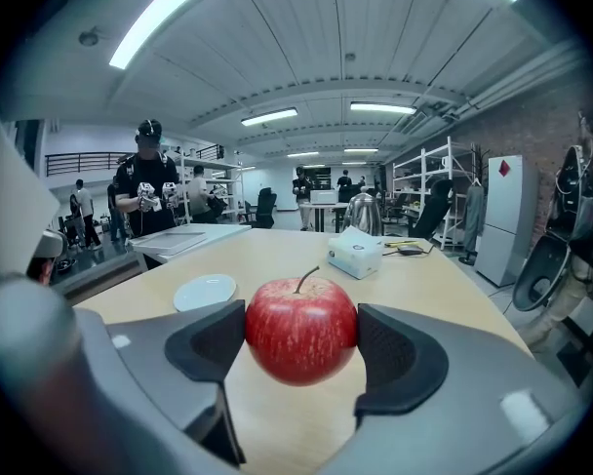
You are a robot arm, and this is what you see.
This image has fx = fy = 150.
Given the apple @ (301, 327) and the spot at (230, 283), return the one closer to the camera. Reply in plain English.

Looks like the apple @ (301, 327).

Given the spot at (269, 195) and the spot at (328, 239), return the one closer to the camera. Reply in plain English.

Looks like the spot at (328, 239).

Given the spot at (181, 120) and the spot at (357, 262), return the one closer to the camera. Reply in plain English.

Looks like the spot at (357, 262).

Given the spot at (249, 115) and the spot at (195, 301), return the one closer to the camera. Reply in plain English.

Looks like the spot at (195, 301).

How far is the apple @ (301, 327) away from the spot at (328, 239)? Reply in plain English.

Straight line: 24.3 in.

Can you measure the spot at (357, 262) to the spot at (269, 195)? Reply in plain English.

Roughly 105.7 in.

